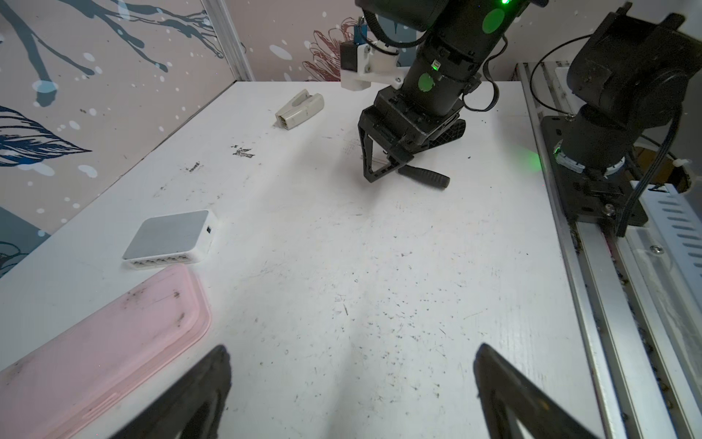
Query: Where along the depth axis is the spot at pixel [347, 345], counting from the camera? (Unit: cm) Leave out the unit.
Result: 23.2
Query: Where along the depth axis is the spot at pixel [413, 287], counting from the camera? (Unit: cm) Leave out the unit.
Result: 25.9
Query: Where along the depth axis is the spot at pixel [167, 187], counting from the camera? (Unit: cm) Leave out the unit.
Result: 43.0
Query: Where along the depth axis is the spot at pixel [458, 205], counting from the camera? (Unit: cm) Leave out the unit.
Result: 31.8
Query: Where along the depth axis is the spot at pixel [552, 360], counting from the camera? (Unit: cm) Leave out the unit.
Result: 20.4
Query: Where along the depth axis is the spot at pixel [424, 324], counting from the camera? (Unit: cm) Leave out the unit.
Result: 23.5
